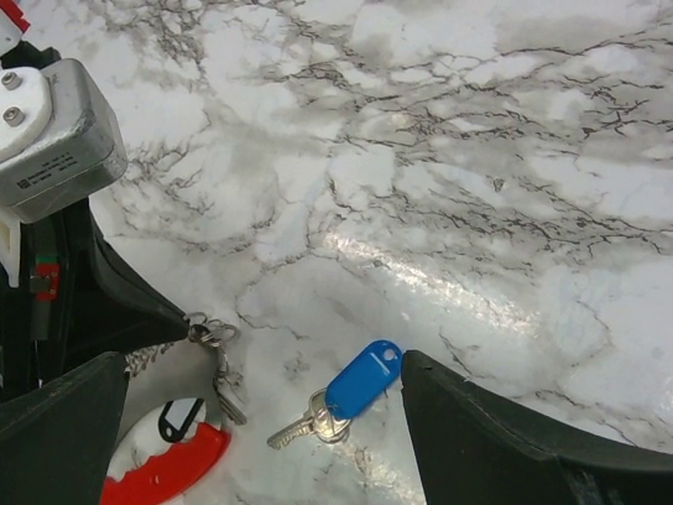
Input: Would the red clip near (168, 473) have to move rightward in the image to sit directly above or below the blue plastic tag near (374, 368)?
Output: yes
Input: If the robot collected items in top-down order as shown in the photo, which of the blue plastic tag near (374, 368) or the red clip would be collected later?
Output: the red clip
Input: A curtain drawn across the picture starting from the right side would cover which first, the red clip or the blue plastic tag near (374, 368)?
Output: the blue plastic tag
